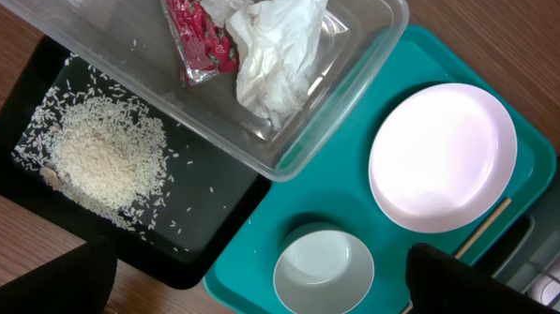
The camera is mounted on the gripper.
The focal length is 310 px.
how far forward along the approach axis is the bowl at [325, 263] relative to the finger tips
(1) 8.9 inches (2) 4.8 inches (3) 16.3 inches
1
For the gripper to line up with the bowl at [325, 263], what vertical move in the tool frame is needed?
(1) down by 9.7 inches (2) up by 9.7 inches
1
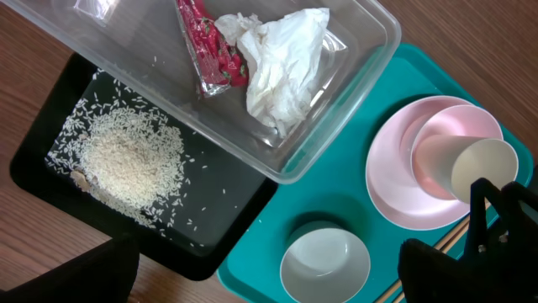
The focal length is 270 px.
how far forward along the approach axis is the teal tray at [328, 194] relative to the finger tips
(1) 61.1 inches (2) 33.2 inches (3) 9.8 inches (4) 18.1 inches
3
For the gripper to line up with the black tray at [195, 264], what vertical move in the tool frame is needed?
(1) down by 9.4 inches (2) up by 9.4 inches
1
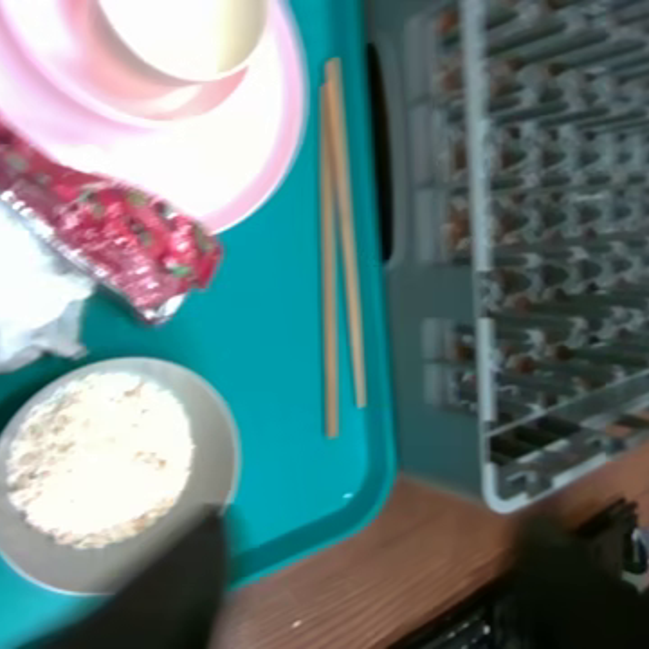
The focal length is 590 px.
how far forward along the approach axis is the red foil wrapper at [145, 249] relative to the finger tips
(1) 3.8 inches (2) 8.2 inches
2
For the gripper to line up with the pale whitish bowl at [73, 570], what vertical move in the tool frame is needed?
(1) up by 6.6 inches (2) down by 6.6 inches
2
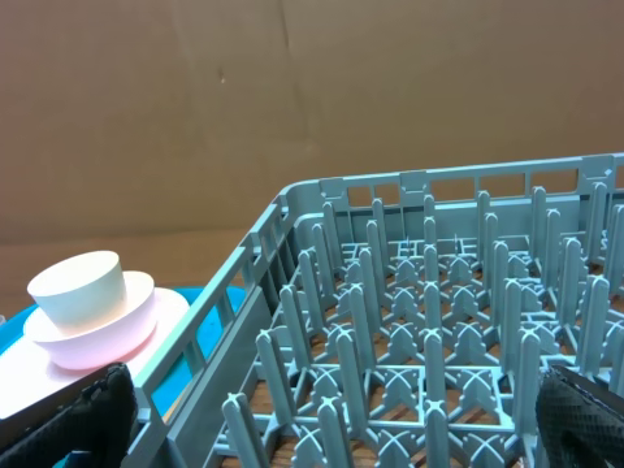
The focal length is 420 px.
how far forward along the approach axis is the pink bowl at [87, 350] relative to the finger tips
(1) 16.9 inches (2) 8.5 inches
2
